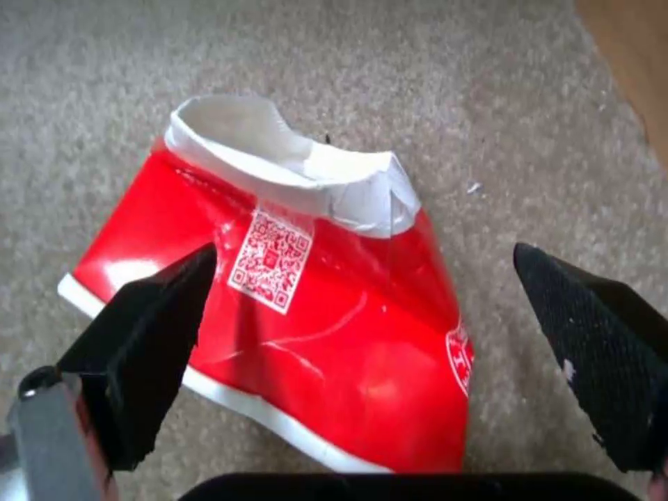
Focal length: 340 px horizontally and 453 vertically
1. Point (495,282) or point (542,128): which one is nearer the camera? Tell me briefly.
Closer: point (495,282)
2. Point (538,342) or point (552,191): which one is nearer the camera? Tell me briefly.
Closer: point (538,342)
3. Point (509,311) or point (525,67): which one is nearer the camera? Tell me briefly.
Closer: point (509,311)
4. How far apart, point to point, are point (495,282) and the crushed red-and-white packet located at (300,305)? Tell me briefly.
Close to 3.6 inches.
